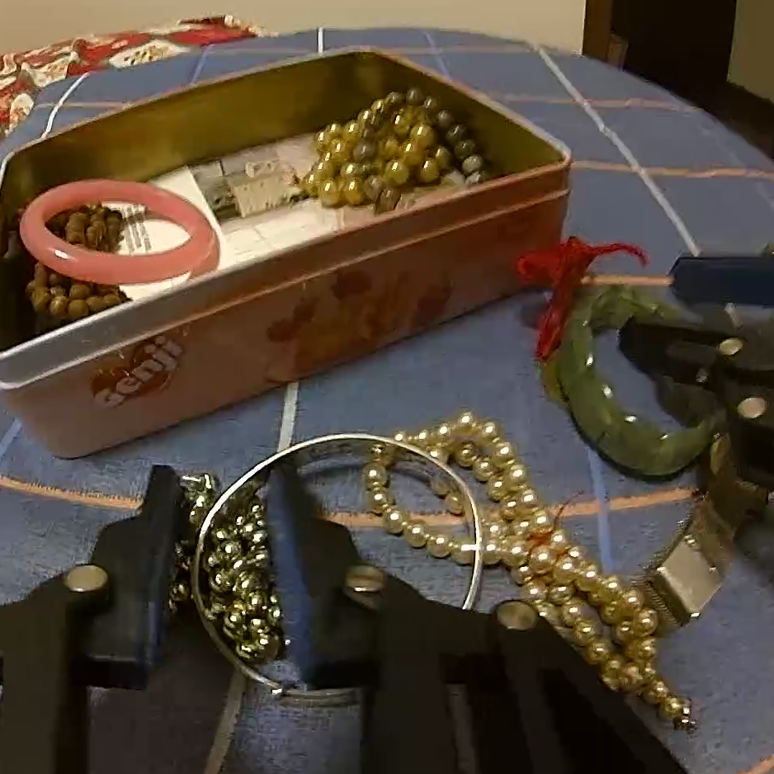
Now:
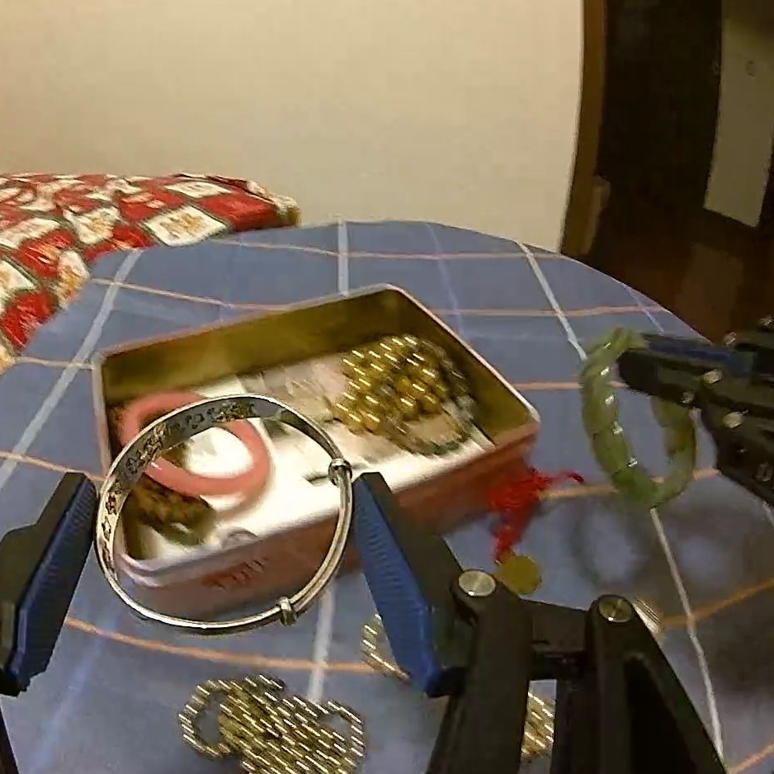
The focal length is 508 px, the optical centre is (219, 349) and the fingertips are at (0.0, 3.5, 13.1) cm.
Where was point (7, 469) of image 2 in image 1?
out of view
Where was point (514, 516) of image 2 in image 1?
[552, 302]
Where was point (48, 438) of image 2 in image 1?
out of view
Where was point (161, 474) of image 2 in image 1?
[62, 262]
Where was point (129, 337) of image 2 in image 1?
[51, 135]
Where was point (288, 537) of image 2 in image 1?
[198, 299]
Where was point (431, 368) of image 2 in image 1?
[425, 125]
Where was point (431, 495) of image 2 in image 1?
[425, 239]
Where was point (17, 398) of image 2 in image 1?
out of view
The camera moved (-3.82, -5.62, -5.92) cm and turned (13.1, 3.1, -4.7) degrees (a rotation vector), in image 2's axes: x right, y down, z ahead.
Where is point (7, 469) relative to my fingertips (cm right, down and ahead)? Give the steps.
In image 1: out of view, so can't triangulate
Depth by eye ≈ 27.6 cm
Right of the camera ≈ -12.6 cm
Down from the camera ≈ 7.1 cm
Offset = (right, down, depth) - fingertips = (-12.6, 7.1, 27.6) - (0.0, 3.5, 13.1) = (-12.6, 3.6, 14.5) cm
Between the fingers? no
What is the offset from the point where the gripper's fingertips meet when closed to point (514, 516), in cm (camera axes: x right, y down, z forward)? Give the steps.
In image 1: (552, 302)
Lens distortion: too large to triangulate
Depth by eye ≈ 20.5 cm
Right of the camera ≈ 14.2 cm
Down from the camera ≈ 8.0 cm
Offset = (right, down, depth) - fingertips = (14.2, 8.0, 20.5) - (0.0, 3.5, 13.1) = (14.2, 4.5, 7.4) cm
Between the fingers? no
